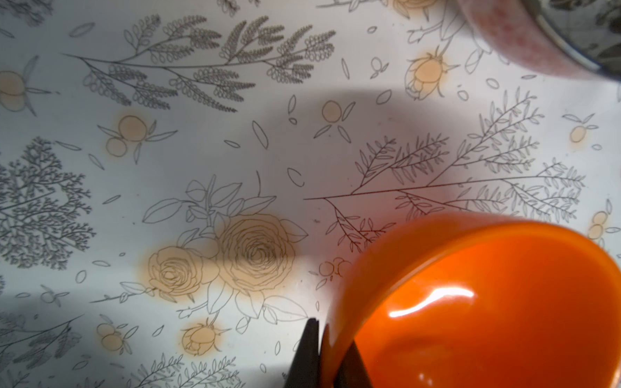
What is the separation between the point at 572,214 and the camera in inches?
5.04

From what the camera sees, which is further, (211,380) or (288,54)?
(211,380)

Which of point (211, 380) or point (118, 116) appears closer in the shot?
point (118, 116)

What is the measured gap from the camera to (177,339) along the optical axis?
134mm

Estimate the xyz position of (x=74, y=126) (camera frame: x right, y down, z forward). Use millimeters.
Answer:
(-103, -28, 109)

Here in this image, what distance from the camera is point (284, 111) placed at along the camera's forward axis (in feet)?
0.364

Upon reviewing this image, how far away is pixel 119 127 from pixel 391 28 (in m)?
0.129

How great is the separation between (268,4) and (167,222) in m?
0.105

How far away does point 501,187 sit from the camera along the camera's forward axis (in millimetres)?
123

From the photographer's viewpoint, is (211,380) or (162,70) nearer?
(162,70)

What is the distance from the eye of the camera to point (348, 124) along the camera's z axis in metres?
0.113

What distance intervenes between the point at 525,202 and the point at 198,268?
0.181 metres

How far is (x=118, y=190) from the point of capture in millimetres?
116

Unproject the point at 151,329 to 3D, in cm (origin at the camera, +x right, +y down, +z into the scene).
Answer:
(-8.6, 6.9, 13.2)

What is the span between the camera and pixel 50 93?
106 millimetres

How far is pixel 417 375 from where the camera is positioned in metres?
0.119

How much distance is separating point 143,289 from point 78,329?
40 millimetres

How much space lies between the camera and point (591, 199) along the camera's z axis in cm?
12.7

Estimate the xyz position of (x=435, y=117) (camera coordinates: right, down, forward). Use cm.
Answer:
(6.2, -3.6, 11.4)

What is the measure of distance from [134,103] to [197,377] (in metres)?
0.141
